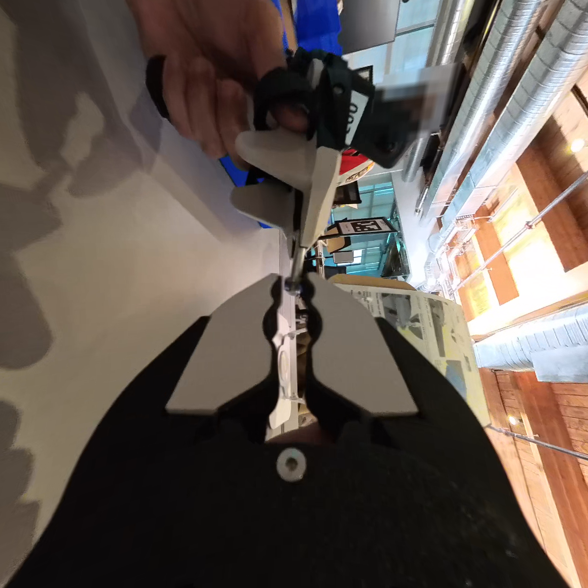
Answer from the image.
Question: How far back from the lens is point (466, 353) (m)?
Answer: Roughly 0.58 m

Question: Range to point (527, 30) (m)?
Answer: Roughly 2.37 m

Question: What's the distance to point (299, 325) from the camera position (m)?
Answer: Roughly 1.81 m

Question: Not the pixel distance, the real one: how far is point (454, 418) from point (473, 79) (m)?
Answer: Roughly 4.51 m

Question: How far would I have to move to get from point (344, 158) to point (8, 410) in a straight line (m)?
Answer: Roughly 1.53 m

Question: Estimate the distance from the camera to point (473, 79). [m]
Answer: Roughly 3.01 m

Question: Point (344, 158) is it farther from camera than point (8, 410)? Yes or no?
Answer: Yes

